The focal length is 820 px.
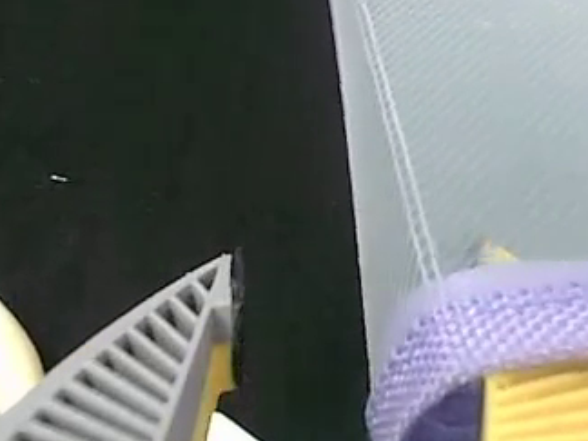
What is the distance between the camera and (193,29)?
26.3 cm

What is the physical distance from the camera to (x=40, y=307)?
0.223 m

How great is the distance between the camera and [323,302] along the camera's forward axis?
8.70 inches

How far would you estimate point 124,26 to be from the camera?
0.263m

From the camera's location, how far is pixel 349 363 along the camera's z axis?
213mm

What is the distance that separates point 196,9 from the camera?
0.267 metres

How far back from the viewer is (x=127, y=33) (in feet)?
0.860

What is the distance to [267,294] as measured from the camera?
22.3cm

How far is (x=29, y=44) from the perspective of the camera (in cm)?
25.8
